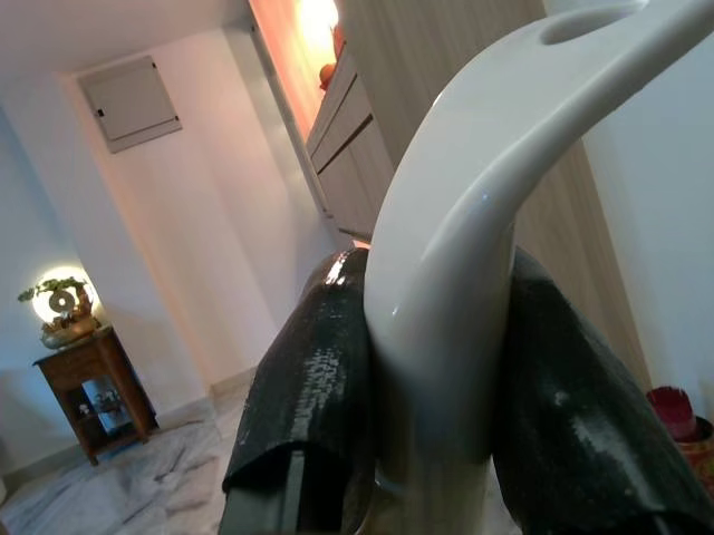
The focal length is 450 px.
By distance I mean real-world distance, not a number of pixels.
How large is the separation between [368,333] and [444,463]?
0.95 inches

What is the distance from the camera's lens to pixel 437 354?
0.198ft

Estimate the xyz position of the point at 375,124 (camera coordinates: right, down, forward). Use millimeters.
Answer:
(39, -286, 953)

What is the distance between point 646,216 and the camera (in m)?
0.939

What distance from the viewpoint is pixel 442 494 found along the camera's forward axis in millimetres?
74

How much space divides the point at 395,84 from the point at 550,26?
927mm

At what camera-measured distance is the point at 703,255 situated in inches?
33.36

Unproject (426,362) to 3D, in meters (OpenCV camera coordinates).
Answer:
(0.009, 0.014, 0.061)

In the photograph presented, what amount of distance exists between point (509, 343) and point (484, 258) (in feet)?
0.053

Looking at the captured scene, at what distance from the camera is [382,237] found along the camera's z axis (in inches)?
2.62

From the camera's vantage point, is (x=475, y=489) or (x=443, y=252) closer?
(x=443, y=252)

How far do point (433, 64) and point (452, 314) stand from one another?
988 millimetres

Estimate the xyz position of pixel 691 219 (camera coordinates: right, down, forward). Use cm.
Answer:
(62.5, -7.6, 84.2)

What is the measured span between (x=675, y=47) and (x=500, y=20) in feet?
3.377

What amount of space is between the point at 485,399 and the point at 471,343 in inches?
0.43

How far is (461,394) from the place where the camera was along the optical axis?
6.3cm

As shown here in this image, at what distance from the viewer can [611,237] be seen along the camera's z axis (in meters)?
1.068

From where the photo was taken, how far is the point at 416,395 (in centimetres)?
6.4

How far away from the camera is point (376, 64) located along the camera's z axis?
92.4cm
